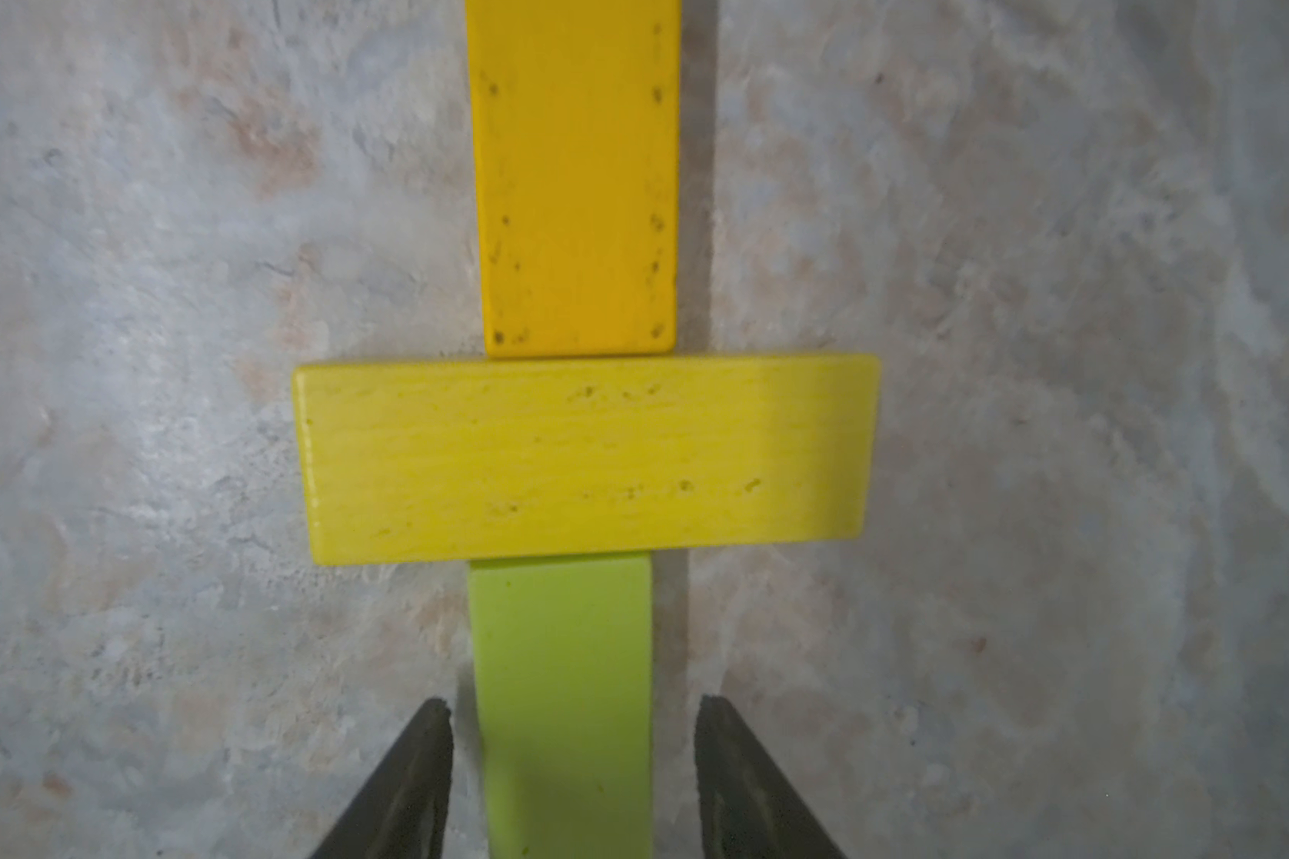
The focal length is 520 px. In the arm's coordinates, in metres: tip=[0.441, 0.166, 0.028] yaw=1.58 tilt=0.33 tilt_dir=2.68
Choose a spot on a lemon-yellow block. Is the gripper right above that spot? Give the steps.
Lemon-yellow block: pixel (561, 457)
Going straight down, the gripper lands at: (575, 720)
Offset right in the picture ≈ -0.004 m
Offset up in the picture ≈ 0.047 m
Picture right, in the arm's axes = (cos(yaw), sin(yaw)) = (cos(1.58), sin(1.58)) = (-0.009, 1.000)
Picture up, in the arm's axes = (-sin(yaw), cos(yaw)) = (-1.000, -0.009)
Move = offset right × picture right + offset up × picture up = -0.004 × (-0.009, 1.000) + 0.047 × (-1.000, -0.009) = (-0.047, -0.004) m
Target = tip + move = (0.441, 0.166) + (-0.047, -0.004) = (0.394, 0.162) m
Length of the move = √((-0.047)² + (-0.004)²) = 0.047 m
Lined up (within 0.02 m)? 0.047 ≥ 0.02, so no
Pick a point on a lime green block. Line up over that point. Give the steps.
Lime green block: pixel (561, 614)
Going straight down, the gripper lands at: (575, 720)
Offset right in the picture ≈ -0.004 m
Offset up in the picture ≈ 0.024 m
Picture right, in the arm's axes = (cos(yaw), sin(yaw)) = (cos(1.58), sin(1.58)) = (-0.009, 1.000)
Picture up, in the arm's axes = (-sin(yaw), cos(yaw)) = (-1.000, -0.009)
Move = offset right × picture right + offset up × picture up = -0.004 × (-0.009, 1.000) + 0.024 × (-1.000, -0.009) = (-0.024, -0.004) m
Target = tip + move = (0.441, 0.166) + (-0.024, -0.004) = (0.417, 0.162) m
Length of the move = √((-0.024)² + (-0.004)²) = 0.024 m
Lined up to begin with (within 0.02 m)? 0.024 ≥ 0.02, so no
